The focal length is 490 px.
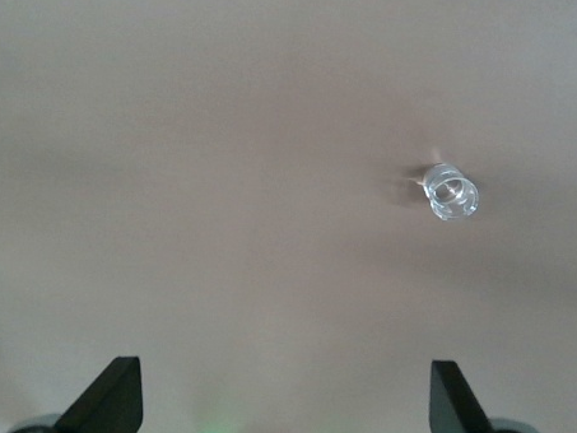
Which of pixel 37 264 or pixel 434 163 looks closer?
pixel 434 163

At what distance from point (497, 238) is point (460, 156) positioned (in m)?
0.11

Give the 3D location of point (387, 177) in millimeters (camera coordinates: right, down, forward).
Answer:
(113, -44, 553)

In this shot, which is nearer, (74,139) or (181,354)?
(74,139)

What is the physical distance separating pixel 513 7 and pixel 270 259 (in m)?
0.39

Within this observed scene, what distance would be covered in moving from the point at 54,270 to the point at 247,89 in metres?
0.34

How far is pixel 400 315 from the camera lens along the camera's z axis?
617 millimetres

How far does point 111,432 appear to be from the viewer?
0.13 metres

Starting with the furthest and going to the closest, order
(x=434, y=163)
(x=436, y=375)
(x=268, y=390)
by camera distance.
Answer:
(x=268, y=390), (x=434, y=163), (x=436, y=375)

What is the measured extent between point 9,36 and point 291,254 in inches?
15.20

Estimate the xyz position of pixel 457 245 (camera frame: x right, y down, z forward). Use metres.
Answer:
(0.202, 0.034, 0.576)

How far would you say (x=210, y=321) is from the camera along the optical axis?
2.105 feet

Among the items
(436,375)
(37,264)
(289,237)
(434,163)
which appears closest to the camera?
(436,375)

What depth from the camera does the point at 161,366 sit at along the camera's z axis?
673mm

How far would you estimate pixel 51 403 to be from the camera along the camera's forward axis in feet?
2.33

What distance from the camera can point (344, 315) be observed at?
2.044 ft

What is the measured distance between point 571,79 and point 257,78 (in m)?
0.33

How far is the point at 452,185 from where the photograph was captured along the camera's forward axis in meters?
0.54

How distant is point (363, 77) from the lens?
51.4 cm

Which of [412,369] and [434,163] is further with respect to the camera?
[412,369]

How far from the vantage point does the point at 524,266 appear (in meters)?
0.58

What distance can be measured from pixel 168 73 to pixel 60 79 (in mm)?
119

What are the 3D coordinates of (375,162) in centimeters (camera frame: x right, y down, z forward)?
(9.8, -6.1, 54.7)
